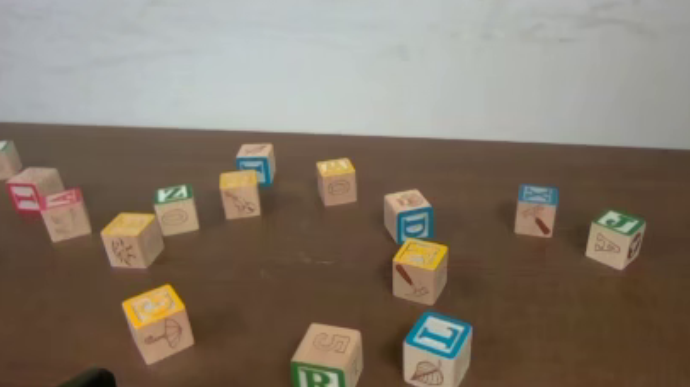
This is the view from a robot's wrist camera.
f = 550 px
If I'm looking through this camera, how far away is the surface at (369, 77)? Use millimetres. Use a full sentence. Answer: The surface at (369, 77) is at a depth of 632 millimetres.
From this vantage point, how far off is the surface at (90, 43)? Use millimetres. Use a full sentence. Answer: The surface at (90, 43) has a depth from the camera of 682 millimetres.
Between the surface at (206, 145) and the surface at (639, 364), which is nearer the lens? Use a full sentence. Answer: Checking the surface at (639, 364) against the surface at (206, 145), the one with less depth is the surface at (639, 364).
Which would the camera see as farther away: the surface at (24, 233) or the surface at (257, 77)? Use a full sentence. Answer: Comparing the surface at (257, 77) and the surface at (24, 233), the more distant object is the surface at (257, 77).
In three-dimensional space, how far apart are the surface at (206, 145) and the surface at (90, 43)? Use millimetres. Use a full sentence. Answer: Between the surface at (206, 145) and the surface at (90, 43), the distance is 187 millimetres.
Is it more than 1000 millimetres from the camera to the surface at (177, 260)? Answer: No.
